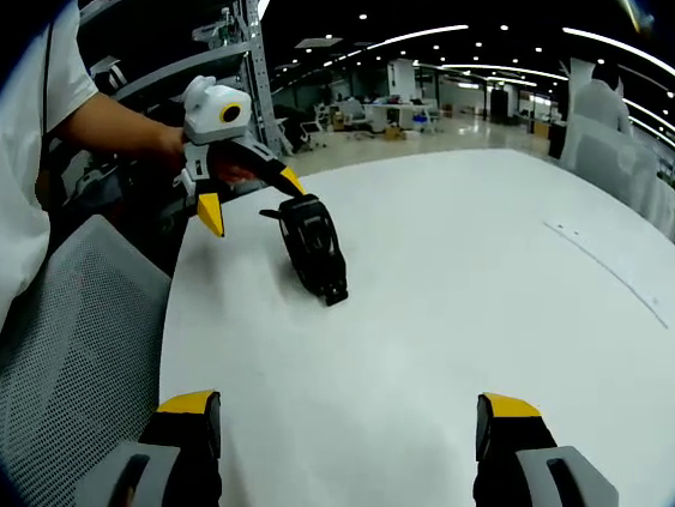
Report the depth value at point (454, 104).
Depth: 471.0 centimetres.
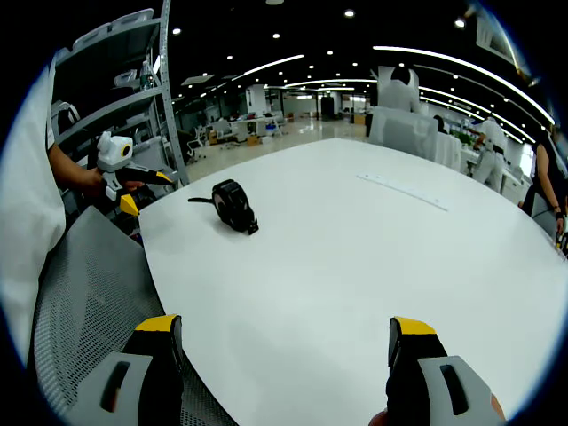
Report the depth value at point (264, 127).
Depth: 446.7 centimetres.
